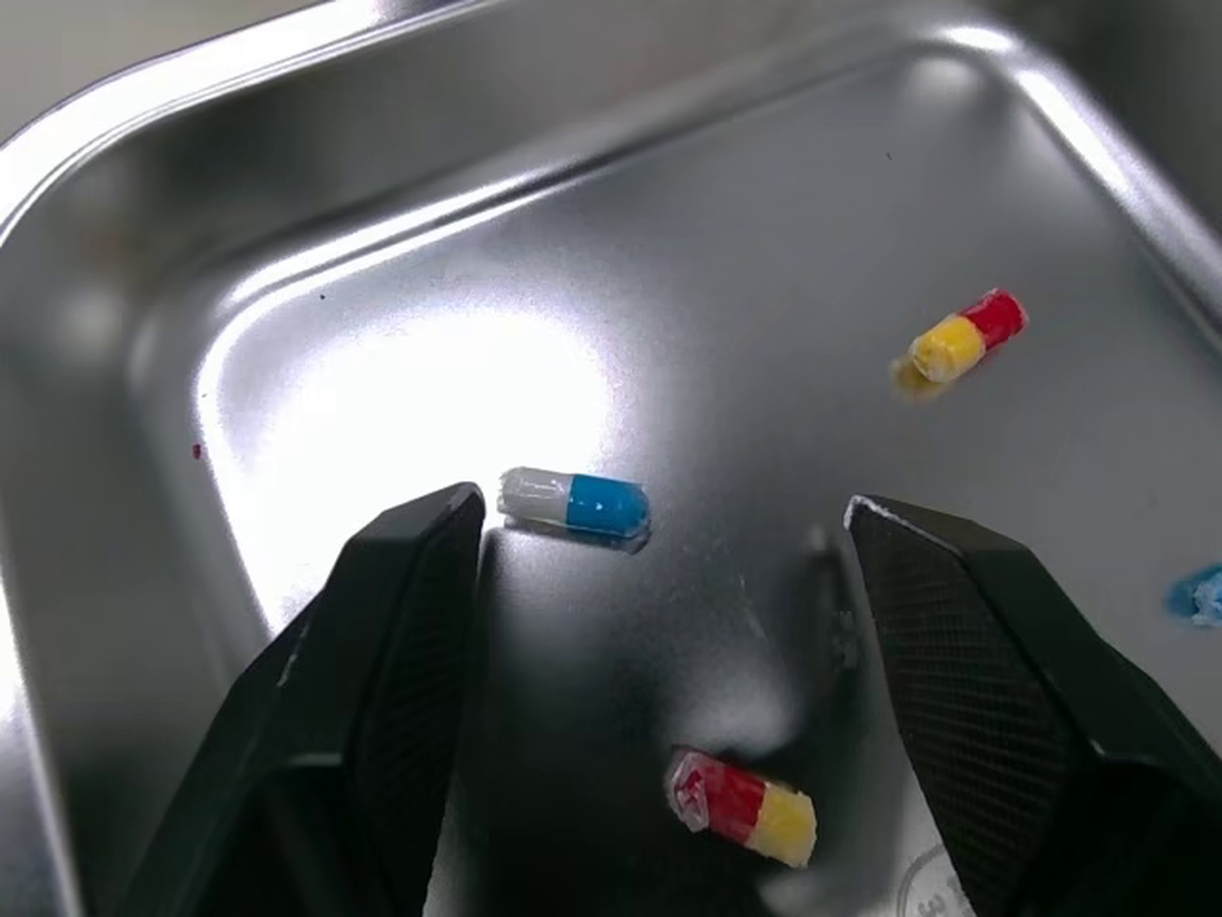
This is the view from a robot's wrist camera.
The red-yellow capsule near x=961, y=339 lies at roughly 4.7 in from the camera.
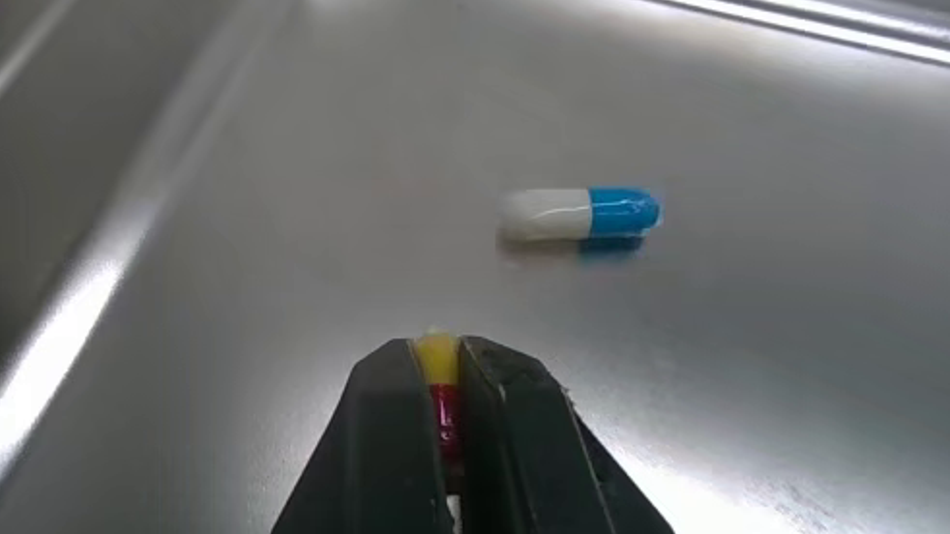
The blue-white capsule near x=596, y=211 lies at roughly 4.4 in from the camera.
